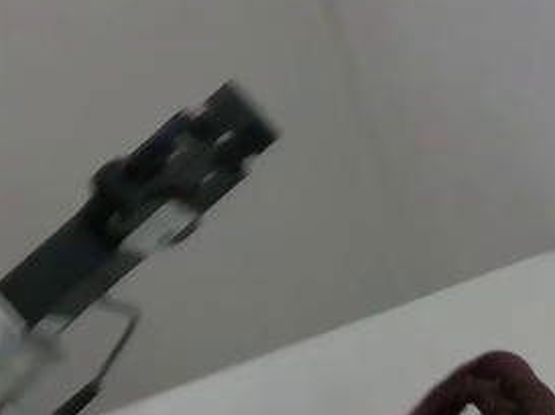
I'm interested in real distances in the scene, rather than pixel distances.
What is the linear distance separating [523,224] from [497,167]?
0.05 meters

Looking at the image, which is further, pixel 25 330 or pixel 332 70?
pixel 332 70

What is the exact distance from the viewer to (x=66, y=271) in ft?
2.04

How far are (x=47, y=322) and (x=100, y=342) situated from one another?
60.4 centimetres

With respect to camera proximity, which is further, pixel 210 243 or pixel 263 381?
pixel 210 243

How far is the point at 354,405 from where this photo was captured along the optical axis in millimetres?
819

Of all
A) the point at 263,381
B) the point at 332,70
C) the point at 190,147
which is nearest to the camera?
the point at 190,147

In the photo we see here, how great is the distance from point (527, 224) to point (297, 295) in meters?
0.37

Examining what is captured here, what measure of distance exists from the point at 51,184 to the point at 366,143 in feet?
1.03

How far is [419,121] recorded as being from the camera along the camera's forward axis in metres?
1.19

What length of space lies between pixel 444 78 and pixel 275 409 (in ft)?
1.15

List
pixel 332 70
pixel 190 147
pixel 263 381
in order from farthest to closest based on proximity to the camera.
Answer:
pixel 332 70, pixel 263 381, pixel 190 147

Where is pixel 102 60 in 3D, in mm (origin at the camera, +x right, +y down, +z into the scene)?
(-161, -137, 1202)

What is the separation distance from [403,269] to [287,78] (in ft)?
0.80

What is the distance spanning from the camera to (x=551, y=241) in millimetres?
949

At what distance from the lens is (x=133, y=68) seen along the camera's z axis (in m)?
1.21

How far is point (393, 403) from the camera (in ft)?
2.63

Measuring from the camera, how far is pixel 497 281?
92.0 centimetres

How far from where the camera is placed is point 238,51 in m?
1.23

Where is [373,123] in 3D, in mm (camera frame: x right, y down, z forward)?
(99, -88, 1285)

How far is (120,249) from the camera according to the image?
62.2 cm

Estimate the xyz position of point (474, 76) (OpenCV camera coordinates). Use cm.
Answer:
(15.5, -10.4, 96.9)

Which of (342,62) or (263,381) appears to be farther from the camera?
(342,62)
